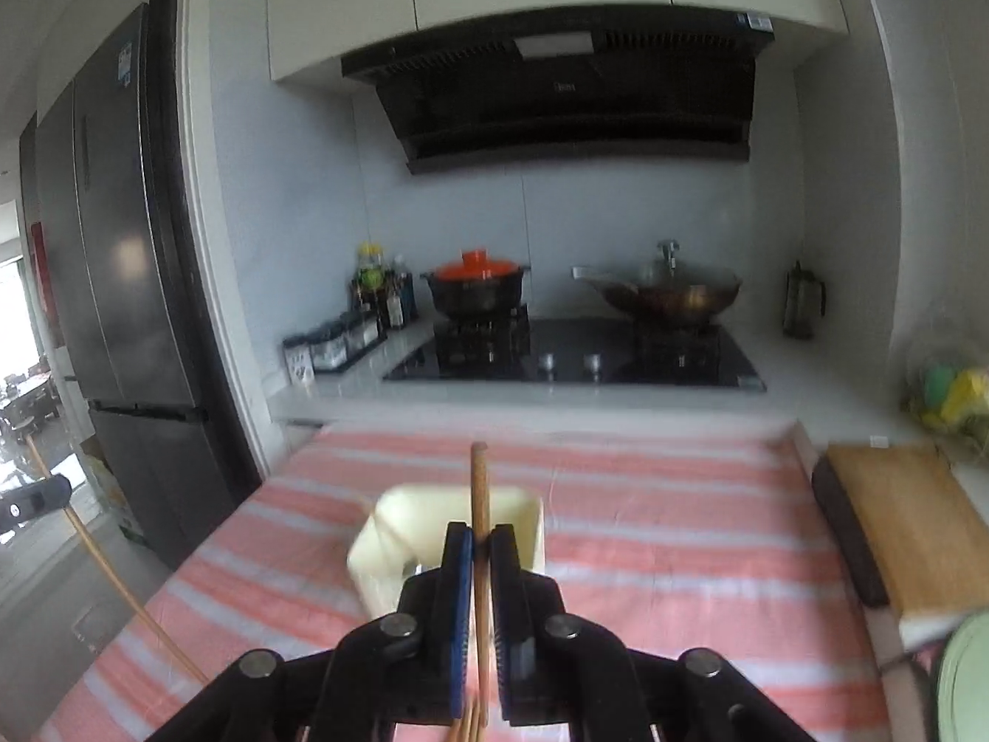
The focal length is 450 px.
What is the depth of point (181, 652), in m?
0.39
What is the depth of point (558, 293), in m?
1.20
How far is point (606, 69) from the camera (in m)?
0.74
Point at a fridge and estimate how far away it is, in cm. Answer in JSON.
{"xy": [139, 339], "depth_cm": 89.7}
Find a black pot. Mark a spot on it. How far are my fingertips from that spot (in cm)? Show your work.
Where the fingertips would meet: pixel (481, 539), depth ≈ 12.9 cm
Black pot: pixel (475, 295), depth ≈ 93.4 cm
Ahead = object depth - fingertip depth = 93.4 - 12.9 = 80.5 cm
Right of the fingertips ≈ -0.5 cm
Down from the fingertips ≈ -28.6 cm
Straight-line distance = sqrt(ahead^2 + right^2 + down^2) = sqrt(80.5^2 + (-0.5)^2 + (-28.6)^2) = 85.4 cm
